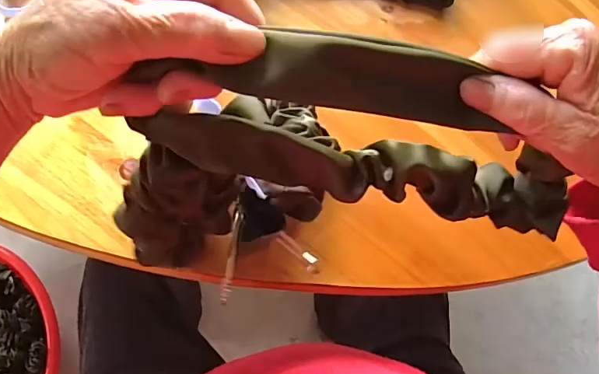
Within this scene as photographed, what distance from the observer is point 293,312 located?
976 millimetres

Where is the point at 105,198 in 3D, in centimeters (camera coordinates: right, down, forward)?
(-12.5, 0.4, 29.4)

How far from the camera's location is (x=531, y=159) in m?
0.239

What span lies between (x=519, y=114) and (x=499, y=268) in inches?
6.93

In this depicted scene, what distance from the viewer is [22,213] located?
0.918ft

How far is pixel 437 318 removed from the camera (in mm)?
589

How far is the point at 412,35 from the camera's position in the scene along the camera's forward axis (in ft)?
1.297

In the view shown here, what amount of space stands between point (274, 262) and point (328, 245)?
3.7cm

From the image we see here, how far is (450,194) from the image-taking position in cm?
22.8

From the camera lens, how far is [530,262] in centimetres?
33.5

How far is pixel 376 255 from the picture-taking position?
1.022 feet

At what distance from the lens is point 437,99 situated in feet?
0.643

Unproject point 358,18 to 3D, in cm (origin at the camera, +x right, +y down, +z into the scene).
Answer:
(5.0, -14.4, 38.6)

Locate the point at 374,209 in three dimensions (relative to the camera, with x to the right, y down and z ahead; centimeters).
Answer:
(5.0, 1.5, 31.9)
